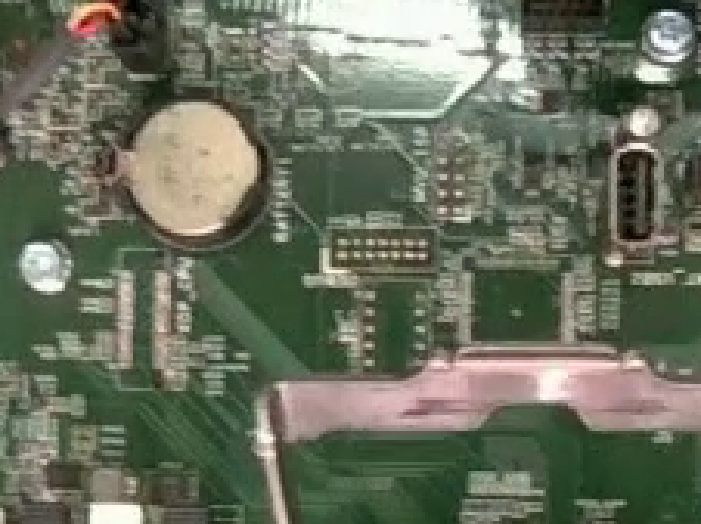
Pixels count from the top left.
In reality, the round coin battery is 2 cm wide.
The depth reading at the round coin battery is 18 cm.
